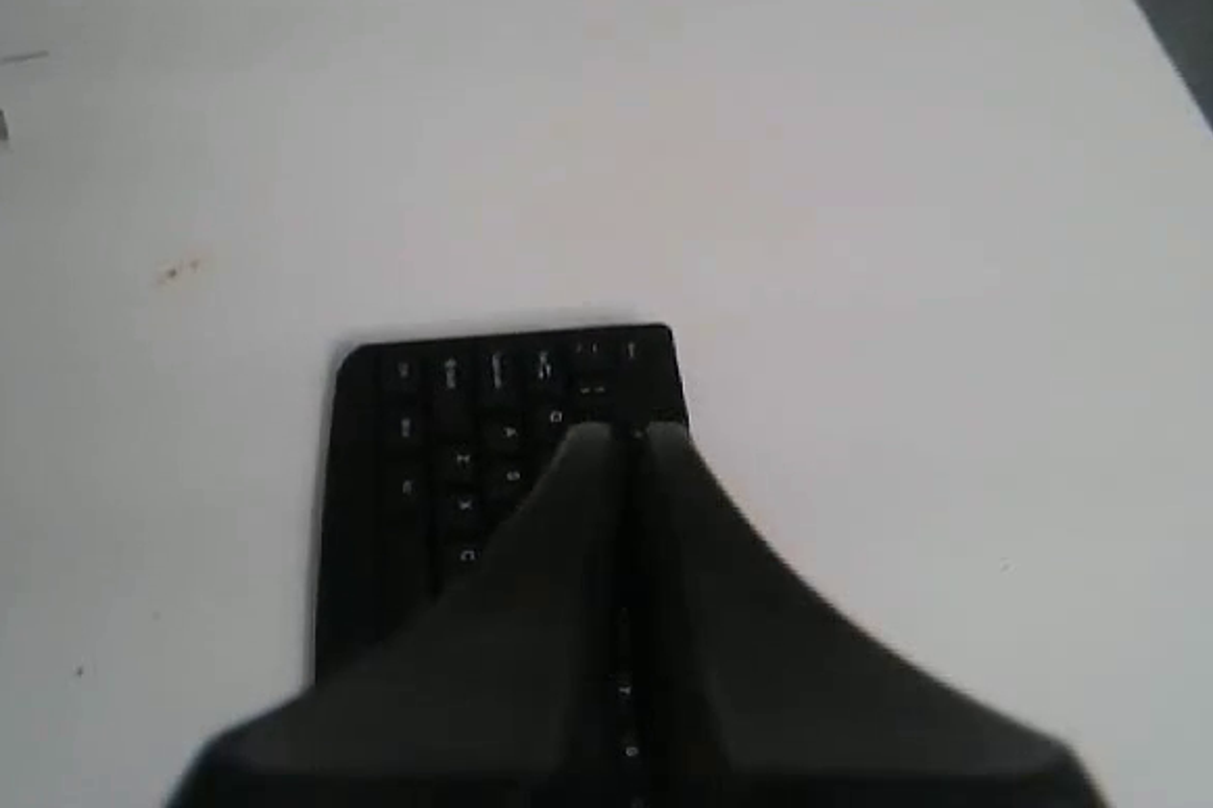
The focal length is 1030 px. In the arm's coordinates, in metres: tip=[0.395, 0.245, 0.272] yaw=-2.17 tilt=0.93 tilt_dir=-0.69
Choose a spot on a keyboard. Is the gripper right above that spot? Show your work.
Keyboard: pixel (445, 431)
Spot straight below the gripper: (505, 800)
Error right in the image: about -0.032 m
Error up in the image: about 0.126 m
Image right, in the arm's axes = (cos(yaw), sin(yaw)) = (cos(-2.17), sin(-2.17)) = (-0.564, -0.826)
Image up, in the arm's axes = (-sin(yaw), cos(yaw)) = (0.826, -0.564)
Move = error right * image right + error up * image up = -0.032 * (-0.564, -0.826) + 0.126 * (0.826, -0.564) = (0.122, -0.045) m
New position = tip + move = (0.395, 0.245) + (0.122, -0.045) = (0.517, 0.200) m
Length of the move = sqrt(0.122^2 + (-0.045)^2) = 0.130 m
Lined up (within 0.02 m)? 0.130 >= 0.02, so no
